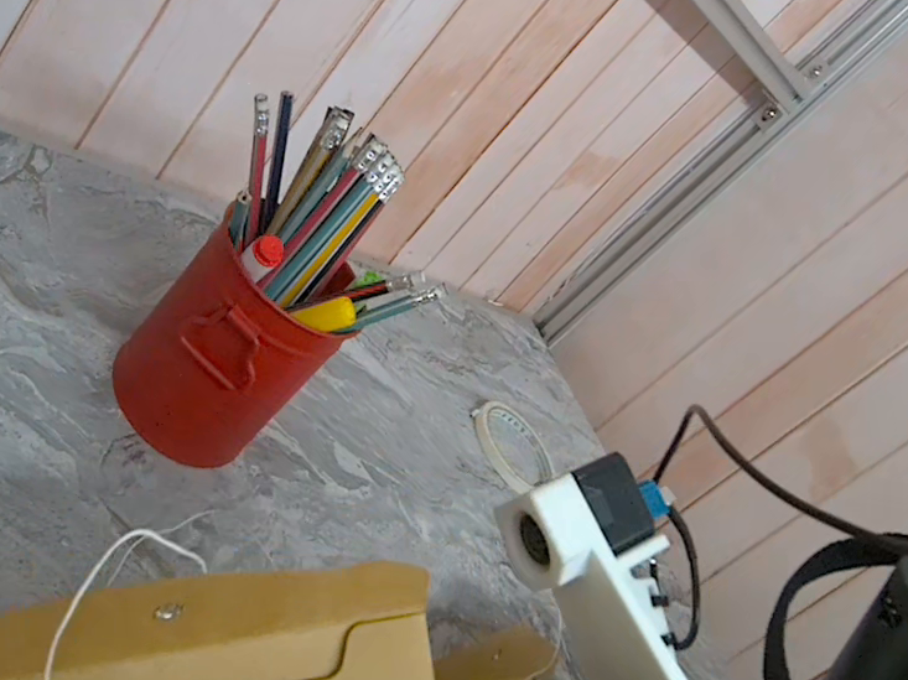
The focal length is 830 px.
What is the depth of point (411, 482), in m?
0.600
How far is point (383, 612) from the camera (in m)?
0.251
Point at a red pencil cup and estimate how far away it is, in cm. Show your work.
Location: (221, 358)
Edge pixels: (154, 307), (274, 417)
Apparent size = √((274 - 154)² + (417 - 307)²) = 163 px
Real size ≈ 8.4 cm
Distance = focal length · real size / apparent size = 830 · 8.4 / 163 = 42.8 cm
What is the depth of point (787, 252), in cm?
88.7
